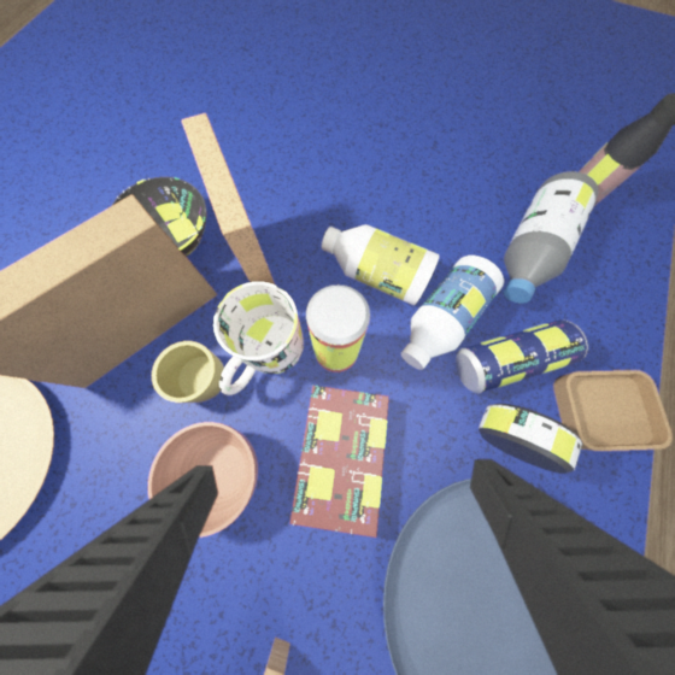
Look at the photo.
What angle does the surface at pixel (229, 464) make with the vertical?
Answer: 90 deg
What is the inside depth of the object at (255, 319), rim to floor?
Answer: 9 centimetres
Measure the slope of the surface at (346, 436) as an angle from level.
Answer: 0 deg
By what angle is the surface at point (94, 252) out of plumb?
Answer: 89 deg
